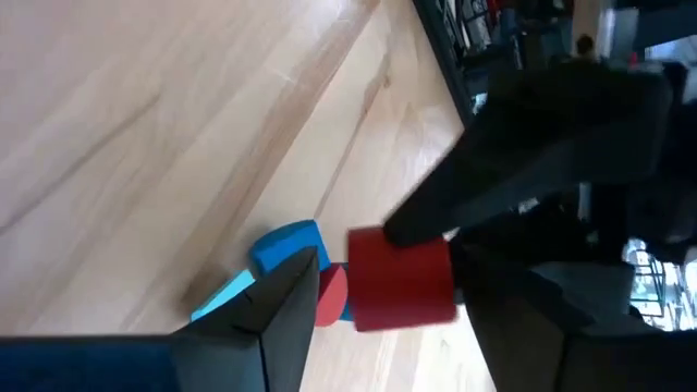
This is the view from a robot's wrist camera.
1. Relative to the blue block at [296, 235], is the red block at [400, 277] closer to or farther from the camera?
closer
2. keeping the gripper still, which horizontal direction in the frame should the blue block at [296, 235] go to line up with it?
right
